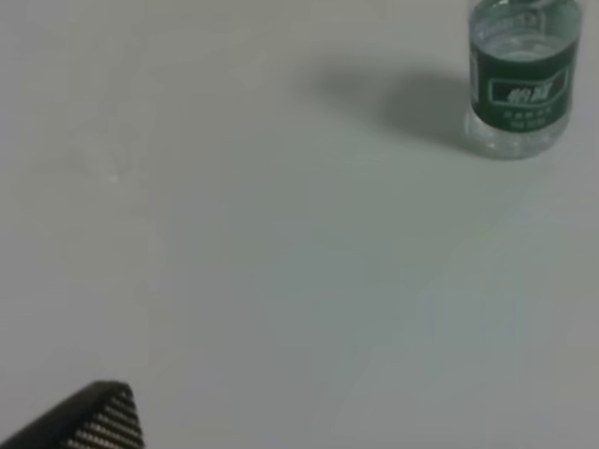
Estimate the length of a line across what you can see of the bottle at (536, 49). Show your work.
Actual size ≈ 5.6 cm
Opposite edges: (468, 47), (577, 51)
Apparent size = √((577 − 468)² + (51 − 47)²) = 109 px
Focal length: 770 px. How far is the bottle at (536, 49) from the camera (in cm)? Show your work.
Depth = focal length × actual size ÷ apparent size = 770 × 5.6 ÷ 109 = 39.6 cm
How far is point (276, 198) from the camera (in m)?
0.46
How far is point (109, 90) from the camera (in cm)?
54.1
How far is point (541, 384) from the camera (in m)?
0.36
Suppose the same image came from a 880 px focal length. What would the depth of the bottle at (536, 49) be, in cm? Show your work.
Depth = focal length × actual size ÷ apparent size = 880 × 5.6 ÷ 109 = 45.2 cm
